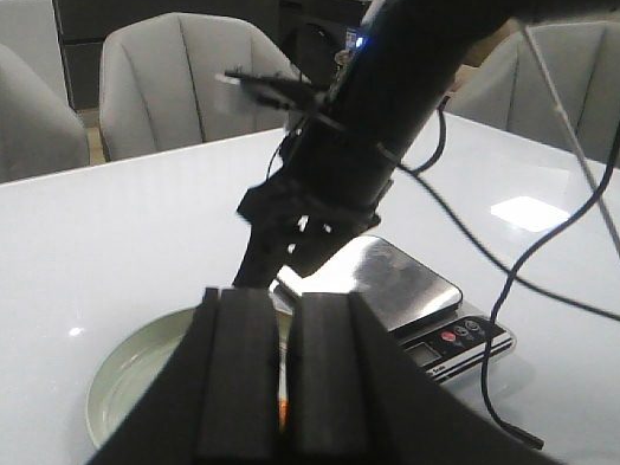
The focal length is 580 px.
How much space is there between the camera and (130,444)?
7.3 centimetres

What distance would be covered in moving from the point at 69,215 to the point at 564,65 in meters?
1.00

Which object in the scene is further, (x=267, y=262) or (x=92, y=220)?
(x=92, y=220)

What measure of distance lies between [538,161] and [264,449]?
3.093 feet

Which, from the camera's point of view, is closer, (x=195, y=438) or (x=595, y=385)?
(x=195, y=438)

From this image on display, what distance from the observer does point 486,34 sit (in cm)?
31.8

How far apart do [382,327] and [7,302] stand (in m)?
0.58

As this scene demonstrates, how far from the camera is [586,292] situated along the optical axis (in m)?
0.62

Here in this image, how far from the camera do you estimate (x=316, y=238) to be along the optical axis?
0.39m

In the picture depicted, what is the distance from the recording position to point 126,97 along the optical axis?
3.694ft

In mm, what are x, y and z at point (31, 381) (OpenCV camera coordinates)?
(-231, 123, 484)

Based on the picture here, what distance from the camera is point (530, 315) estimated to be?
581 mm

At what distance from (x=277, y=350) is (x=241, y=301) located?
0.01m

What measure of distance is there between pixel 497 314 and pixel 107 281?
0.40 m

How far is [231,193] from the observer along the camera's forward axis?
0.81 m

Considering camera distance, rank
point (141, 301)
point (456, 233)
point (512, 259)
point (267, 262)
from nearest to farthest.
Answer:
point (267, 262), point (141, 301), point (512, 259), point (456, 233)

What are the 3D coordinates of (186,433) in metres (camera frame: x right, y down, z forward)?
(-0.016, 0.026, 0.076)

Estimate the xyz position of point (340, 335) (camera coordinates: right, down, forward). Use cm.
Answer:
(0.5, 1.8, 10.4)

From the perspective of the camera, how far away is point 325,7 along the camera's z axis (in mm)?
2236

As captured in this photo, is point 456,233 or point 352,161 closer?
point 352,161

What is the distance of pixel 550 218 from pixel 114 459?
0.77 metres

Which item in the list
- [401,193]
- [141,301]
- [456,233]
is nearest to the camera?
[141,301]

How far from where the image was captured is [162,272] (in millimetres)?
634
